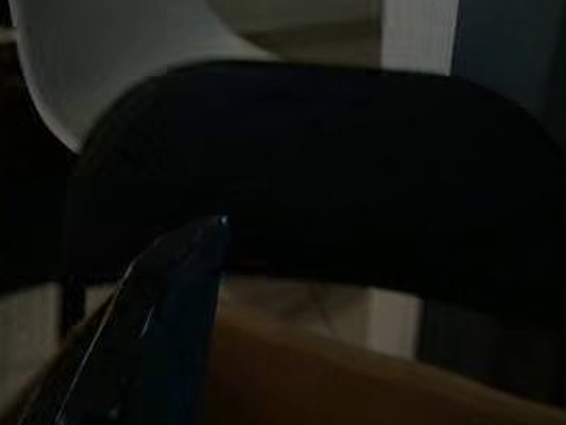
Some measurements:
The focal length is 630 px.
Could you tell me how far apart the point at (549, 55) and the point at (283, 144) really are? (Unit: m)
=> 0.253 m
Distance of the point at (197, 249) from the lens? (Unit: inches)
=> 3.8 in
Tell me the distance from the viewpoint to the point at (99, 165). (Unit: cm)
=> 46.7 cm
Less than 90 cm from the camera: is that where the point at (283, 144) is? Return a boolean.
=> true
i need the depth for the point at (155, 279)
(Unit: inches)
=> 3.5 in
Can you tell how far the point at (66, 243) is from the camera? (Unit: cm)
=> 47.7 cm
